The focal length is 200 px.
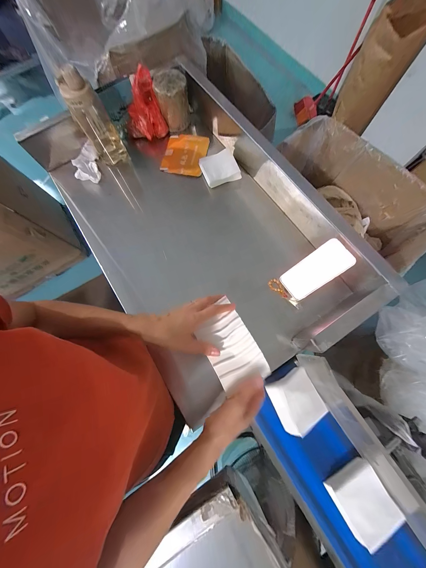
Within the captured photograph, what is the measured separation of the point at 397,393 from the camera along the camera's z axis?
61.3cm

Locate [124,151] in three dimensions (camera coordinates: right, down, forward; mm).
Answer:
(-280, -421, 635)

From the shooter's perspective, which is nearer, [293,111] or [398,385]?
[398,385]

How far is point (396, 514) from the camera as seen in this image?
35.9cm

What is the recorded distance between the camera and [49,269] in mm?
1289

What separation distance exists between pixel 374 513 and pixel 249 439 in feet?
3.03

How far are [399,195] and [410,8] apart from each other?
979mm

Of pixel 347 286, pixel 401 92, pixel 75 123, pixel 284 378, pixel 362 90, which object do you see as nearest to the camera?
pixel 284 378

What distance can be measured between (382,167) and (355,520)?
0.99 metres

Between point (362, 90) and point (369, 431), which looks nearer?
point (369, 431)

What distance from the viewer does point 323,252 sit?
45.5 cm

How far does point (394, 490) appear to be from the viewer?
0.35 metres

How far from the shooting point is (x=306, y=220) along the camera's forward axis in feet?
1.64

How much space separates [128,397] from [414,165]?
6.018 ft

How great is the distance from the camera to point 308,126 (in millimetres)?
758

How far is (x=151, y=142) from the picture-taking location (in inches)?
25.42

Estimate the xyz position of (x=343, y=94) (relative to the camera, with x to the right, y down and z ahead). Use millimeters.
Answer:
(874, -1267, 1341)

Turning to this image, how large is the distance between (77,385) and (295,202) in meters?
0.56

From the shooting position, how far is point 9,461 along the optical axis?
14.9cm

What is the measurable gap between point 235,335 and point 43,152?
30.56 inches

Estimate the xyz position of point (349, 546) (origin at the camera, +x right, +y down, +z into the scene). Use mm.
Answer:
(257, 495, 378)

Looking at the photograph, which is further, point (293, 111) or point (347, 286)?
point (293, 111)

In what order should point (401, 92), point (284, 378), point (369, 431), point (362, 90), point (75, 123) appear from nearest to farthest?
point (369, 431), point (284, 378), point (75, 123), point (401, 92), point (362, 90)
